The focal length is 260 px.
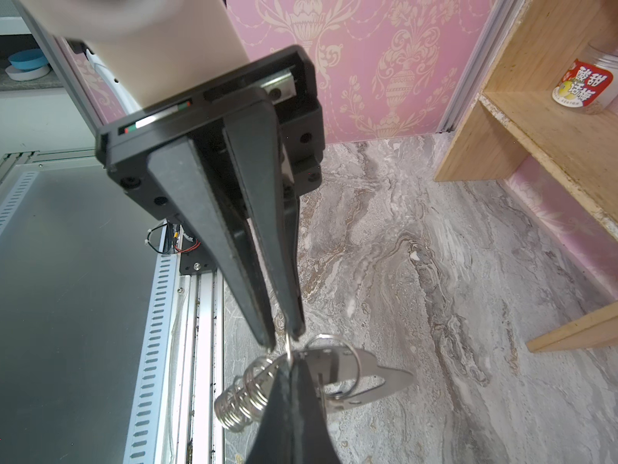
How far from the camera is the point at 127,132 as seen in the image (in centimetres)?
10.7

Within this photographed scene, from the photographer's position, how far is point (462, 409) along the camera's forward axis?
1.320ft

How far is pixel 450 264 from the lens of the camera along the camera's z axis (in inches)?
21.61

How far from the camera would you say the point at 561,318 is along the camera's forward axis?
49.8 cm

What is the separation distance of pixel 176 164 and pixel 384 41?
0.74 m

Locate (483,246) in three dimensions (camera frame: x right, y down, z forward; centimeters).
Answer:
(36.7, 2.8, 58.1)

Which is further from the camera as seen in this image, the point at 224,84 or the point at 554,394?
the point at 554,394

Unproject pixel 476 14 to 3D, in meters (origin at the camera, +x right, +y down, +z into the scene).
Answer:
(0.409, -0.503, 0.660)

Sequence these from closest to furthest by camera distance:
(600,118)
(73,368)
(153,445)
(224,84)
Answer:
(224,84), (153,445), (73,368), (600,118)

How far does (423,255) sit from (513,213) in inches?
10.64

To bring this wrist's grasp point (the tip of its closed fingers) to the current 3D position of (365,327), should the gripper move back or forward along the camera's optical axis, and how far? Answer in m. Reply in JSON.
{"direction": "forward", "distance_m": 0.366}

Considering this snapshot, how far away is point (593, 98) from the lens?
46.9 centimetres

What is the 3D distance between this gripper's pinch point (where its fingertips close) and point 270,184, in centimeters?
6.5

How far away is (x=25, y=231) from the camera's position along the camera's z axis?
0.52 metres

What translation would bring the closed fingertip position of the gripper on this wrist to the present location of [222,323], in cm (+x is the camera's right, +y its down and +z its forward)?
(-14.4, 9.9, 35.2)

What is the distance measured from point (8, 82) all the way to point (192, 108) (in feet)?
2.89

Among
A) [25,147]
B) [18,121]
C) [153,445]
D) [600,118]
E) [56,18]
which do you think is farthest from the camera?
[25,147]

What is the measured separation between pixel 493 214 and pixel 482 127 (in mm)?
190

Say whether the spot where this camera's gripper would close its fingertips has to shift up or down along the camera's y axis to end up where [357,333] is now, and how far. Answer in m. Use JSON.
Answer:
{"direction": "down", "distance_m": 0.113}

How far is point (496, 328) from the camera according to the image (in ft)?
1.57

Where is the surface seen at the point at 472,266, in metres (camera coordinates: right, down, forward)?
(0.326, 0.064, 0.549)

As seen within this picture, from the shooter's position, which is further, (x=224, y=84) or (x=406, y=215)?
(x=406, y=215)

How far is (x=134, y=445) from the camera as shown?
34.2cm

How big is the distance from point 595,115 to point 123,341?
2.917ft

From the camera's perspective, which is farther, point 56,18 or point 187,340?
point 187,340

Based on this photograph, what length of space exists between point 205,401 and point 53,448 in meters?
0.20

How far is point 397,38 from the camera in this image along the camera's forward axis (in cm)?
65.9
